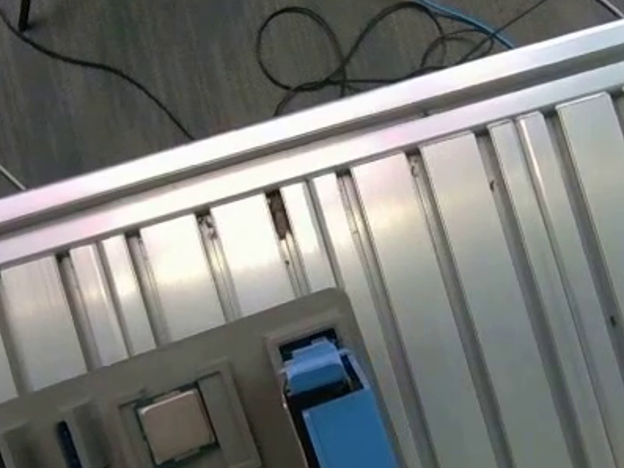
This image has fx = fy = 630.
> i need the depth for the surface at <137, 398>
about 311 millimetres
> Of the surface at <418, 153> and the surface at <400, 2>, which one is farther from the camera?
the surface at <400, 2>
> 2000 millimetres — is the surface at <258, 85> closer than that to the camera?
yep
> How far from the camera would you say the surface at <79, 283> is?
about 339 millimetres
